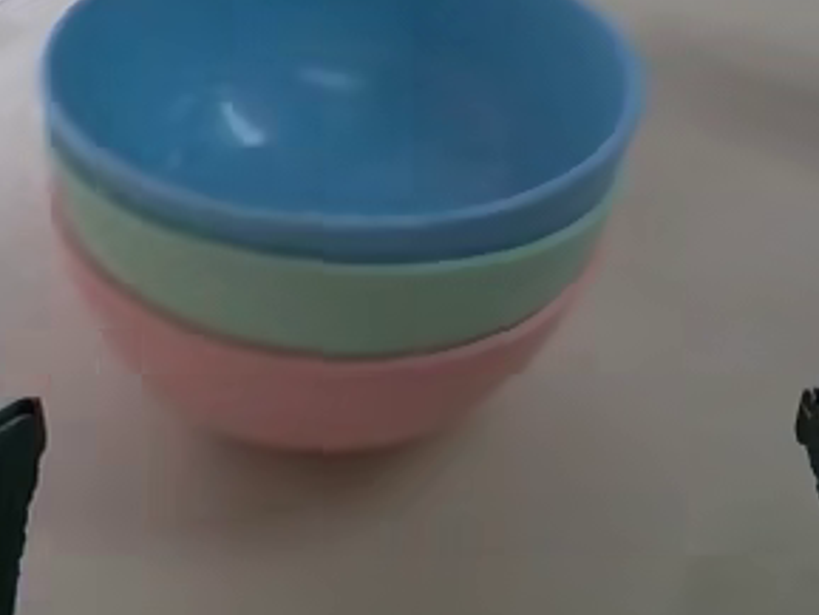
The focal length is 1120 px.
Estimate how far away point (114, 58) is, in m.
0.259
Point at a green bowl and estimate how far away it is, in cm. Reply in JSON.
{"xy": [230, 293], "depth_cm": 20.6}
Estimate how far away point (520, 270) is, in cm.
20.9
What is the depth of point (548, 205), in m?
0.203
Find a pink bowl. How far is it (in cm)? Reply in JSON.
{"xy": [287, 401], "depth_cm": 22.2}
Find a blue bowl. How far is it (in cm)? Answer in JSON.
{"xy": [327, 94], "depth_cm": 29.6}
